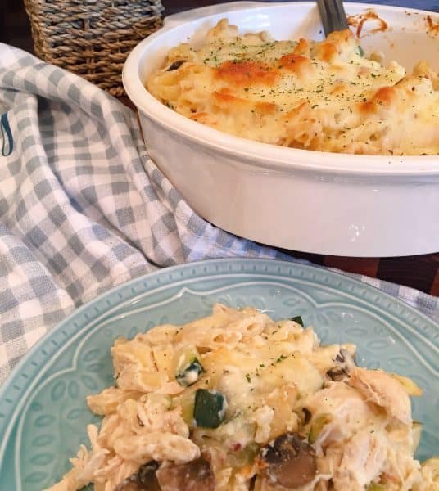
**Question:** Let's figure out how wide the sliced mushroom at pixel (288, 461) is. Answer in a sentence.
**Answer:** A gripper closing on the sliced mushroom at pixel (288, 461) needs an opening of about 2.5 cm.

**Question:** how wide the zucchini slice at pixel (187, 367) is? Answer in a sentence.
**Answer:** Measured across, the zucchini slice at pixel (187, 367) comes to 1.3 cm.

**Question:** the depth at the baked pasta casserole at pixel (250, 412)? Answer in a sentence.
**Answer:** The estimated depth of the baked pasta casserole at pixel (250, 412) from the camera is 38.8 cm.

